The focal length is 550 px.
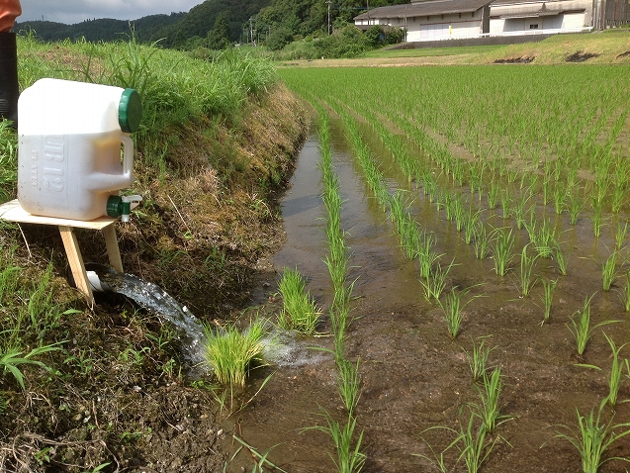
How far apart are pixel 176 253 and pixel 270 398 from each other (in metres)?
1.20

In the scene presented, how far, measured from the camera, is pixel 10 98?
9.70ft

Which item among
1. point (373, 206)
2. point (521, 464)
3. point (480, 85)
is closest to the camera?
point (521, 464)

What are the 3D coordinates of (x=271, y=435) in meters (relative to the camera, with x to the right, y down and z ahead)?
(-0.17, 0.76, 2.09)

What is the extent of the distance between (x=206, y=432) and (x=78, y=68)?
3.92m

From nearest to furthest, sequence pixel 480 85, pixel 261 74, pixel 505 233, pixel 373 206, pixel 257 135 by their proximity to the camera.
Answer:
pixel 505 233 < pixel 373 206 < pixel 257 135 < pixel 261 74 < pixel 480 85

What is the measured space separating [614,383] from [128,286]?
2072mm

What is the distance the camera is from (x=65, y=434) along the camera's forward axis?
180cm

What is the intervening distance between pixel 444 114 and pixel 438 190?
3.78 metres

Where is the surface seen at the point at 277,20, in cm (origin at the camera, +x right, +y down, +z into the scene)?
(-401, -2305, 5850)

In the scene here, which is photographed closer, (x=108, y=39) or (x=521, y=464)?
(x=521, y=464)

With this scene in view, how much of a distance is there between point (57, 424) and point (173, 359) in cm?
65

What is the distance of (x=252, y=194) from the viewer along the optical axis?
4672 mm

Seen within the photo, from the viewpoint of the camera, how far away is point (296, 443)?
6.69 ft

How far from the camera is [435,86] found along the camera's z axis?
12.5 m

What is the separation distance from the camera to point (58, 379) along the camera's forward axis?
6.34ft

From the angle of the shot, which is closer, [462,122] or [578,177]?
[578,177]

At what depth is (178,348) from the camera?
2565mm

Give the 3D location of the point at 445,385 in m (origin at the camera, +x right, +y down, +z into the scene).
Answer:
(0.55, 0.63, 2.32)

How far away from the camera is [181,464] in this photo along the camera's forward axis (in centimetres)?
191

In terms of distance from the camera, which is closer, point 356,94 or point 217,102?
point 217,102

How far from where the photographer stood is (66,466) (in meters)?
1.71

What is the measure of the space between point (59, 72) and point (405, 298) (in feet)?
10.2
